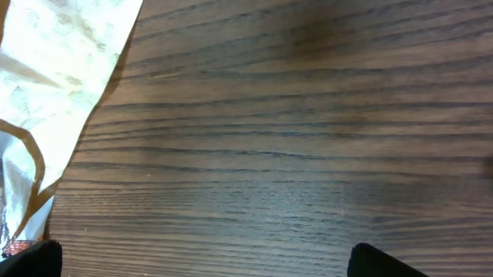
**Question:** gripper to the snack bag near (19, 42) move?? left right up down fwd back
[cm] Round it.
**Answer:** Left: 8 centimeters, up: 6 centimeters, forward: 7 centimeters.

